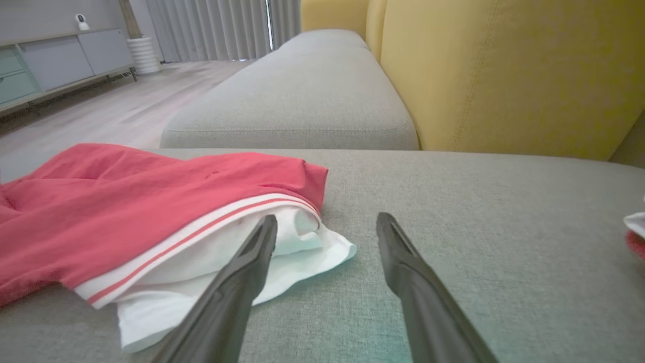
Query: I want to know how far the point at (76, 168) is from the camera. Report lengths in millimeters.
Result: ~242 millimetres
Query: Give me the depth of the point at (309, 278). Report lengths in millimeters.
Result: ~154 millimetres
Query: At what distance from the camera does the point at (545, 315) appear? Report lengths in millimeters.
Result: ~133 millimetres
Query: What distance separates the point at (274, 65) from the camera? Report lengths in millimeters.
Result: ~859 millimetres
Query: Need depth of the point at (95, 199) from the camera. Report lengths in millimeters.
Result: ~169 millimetres
